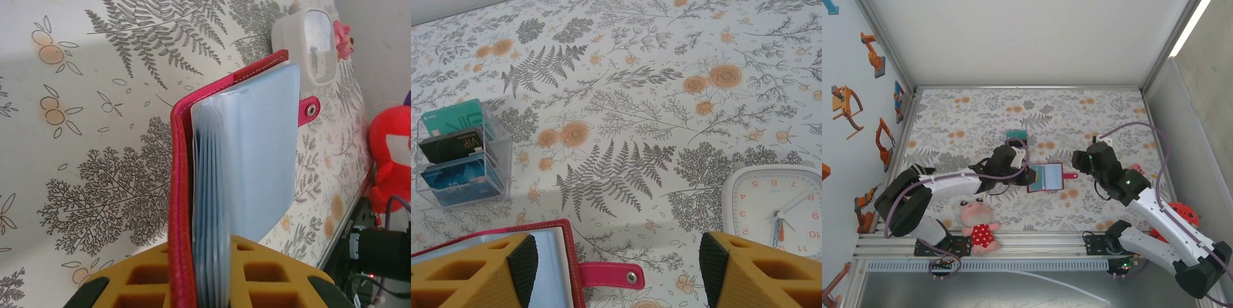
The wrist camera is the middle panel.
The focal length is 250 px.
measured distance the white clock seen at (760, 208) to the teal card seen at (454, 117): 374 mm.
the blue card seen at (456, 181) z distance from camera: 325 mm.
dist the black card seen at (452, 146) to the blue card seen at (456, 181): 45 mm.
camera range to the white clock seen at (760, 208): 231 mm.
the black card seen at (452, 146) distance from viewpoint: 324 mm.
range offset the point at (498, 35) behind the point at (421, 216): 121 mm.
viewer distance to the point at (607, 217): 297 mm.
